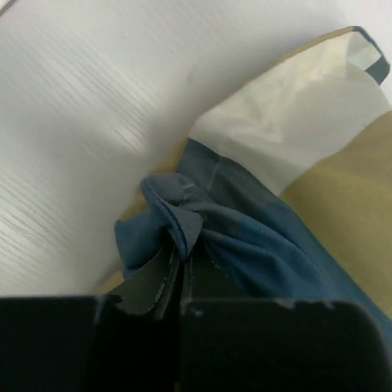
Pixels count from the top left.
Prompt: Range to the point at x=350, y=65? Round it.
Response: 24 cm

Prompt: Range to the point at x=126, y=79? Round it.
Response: 21 cm

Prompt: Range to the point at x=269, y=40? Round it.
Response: 23 cm

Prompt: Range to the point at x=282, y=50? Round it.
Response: 24 cm

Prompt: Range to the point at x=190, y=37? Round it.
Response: 22 cm

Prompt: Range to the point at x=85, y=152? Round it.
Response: 21 cm

